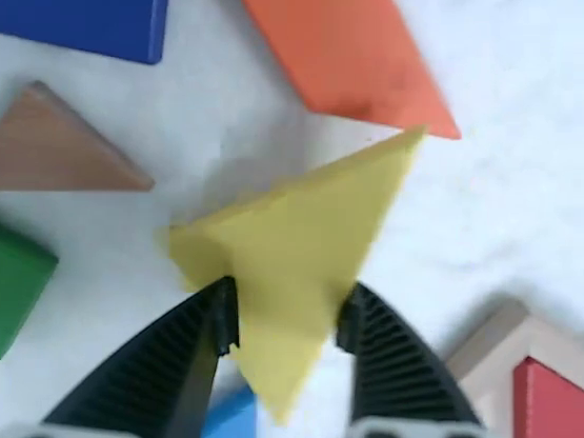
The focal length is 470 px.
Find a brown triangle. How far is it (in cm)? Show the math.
Position in the image: (44, 146)
Edge pixels: (52, 91), (52, 191)
Size in the image = 191 − 91 = 100 px
True size ≈ 2.0 cm
Depth = focal length × true size / size in the image = 470 × 2.0 / 100 = 9.4 cm
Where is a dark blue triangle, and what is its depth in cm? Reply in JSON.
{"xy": [76, 4], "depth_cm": 7.6}
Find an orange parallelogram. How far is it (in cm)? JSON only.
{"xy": [342, 40], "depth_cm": 8.3}
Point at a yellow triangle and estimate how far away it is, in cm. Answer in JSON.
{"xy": [306, 236], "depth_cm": 8.5}
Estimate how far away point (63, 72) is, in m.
0.087
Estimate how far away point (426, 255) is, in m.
0.102
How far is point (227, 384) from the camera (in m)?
0.130
